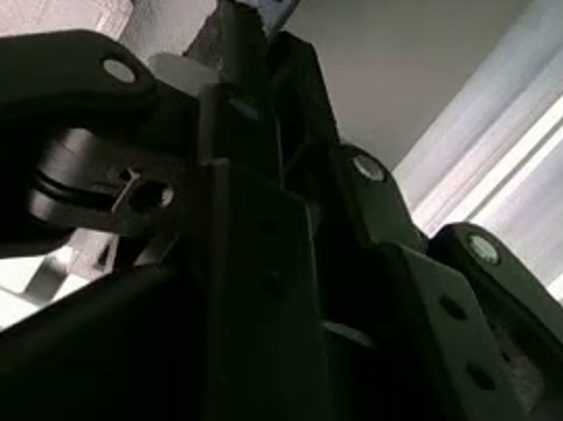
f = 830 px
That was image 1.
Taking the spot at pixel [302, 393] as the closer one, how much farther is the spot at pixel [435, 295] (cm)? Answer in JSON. {"answer_cm": 2.3}
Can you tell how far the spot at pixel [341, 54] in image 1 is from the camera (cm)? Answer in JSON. {"answer_cm": 18.0}
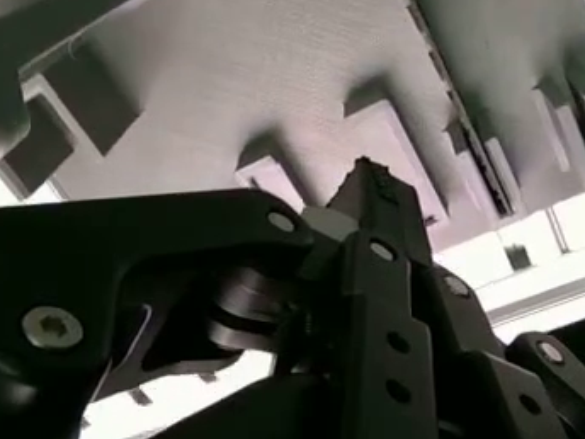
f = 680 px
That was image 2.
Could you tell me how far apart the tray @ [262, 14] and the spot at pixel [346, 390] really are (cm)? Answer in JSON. {"answer_cm": 18.2}
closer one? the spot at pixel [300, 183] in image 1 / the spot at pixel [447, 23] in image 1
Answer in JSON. {"answer": "spot at pixel [300, 183] in image 1"}
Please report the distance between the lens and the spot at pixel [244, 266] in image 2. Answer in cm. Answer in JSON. {"answer_cm": 11.3}
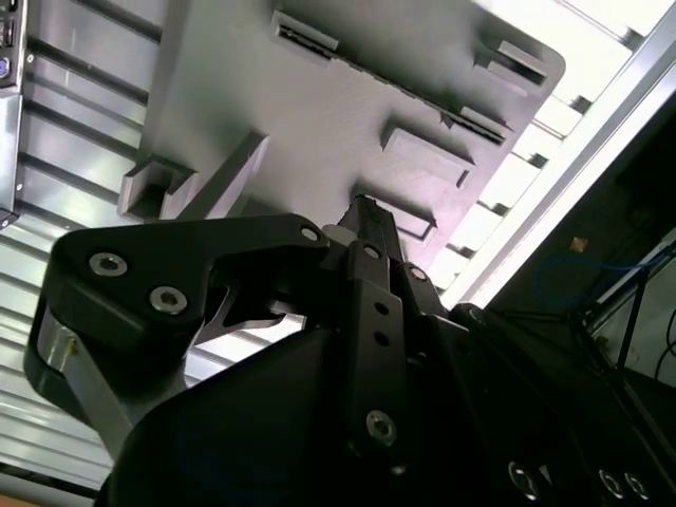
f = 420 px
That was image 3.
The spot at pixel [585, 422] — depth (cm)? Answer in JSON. {"answer_cm": 9.7}
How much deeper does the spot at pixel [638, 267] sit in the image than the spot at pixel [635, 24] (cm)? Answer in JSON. {"answer_cm": 80.0}
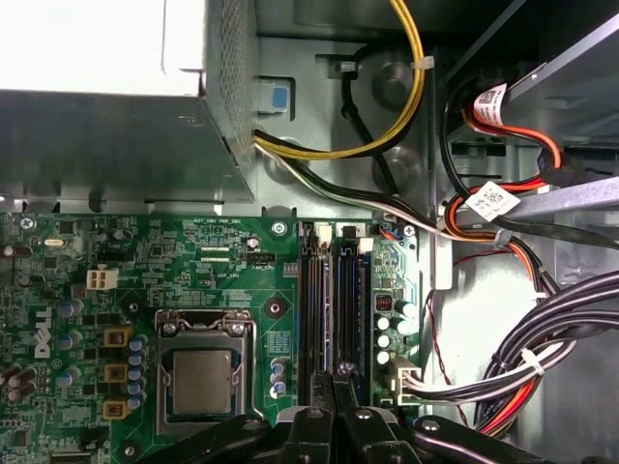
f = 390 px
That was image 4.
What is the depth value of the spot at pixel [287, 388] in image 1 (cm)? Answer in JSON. {"answer_cm": 7.7}
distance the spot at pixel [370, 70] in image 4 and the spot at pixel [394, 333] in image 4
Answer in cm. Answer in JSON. {"answer_cm": 15.6}
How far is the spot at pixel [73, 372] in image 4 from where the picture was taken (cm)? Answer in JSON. {"answer_cm": 20.0}
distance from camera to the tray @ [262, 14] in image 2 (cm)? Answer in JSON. {"answer_cm": 23.8}
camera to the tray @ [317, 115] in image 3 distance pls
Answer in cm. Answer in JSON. {"answer_cm": 25.6}
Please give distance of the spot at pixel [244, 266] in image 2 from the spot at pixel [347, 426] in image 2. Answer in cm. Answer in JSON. {"answer_cm": 4.3}
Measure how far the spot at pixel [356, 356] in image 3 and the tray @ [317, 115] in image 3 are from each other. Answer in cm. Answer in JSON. {"answer_cm": 20.5}
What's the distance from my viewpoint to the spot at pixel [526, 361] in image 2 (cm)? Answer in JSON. {"answer_cm": 11.9}
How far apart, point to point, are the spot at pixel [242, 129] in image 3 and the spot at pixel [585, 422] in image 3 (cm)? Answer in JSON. {"answer_cm": 23.5}
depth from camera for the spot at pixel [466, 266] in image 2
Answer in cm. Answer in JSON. {"answer_cm": 28.8}
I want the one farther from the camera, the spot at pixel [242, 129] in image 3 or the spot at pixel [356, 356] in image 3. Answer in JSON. {"answer": "spot at pixel [242, 129] in image 3"}
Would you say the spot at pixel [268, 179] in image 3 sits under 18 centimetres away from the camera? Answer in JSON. {"answer": false}
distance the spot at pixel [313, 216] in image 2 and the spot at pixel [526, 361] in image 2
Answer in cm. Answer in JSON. {"answer_cm": 5.0}
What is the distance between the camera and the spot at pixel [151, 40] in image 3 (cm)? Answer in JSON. {"answer_cm": 24.5}
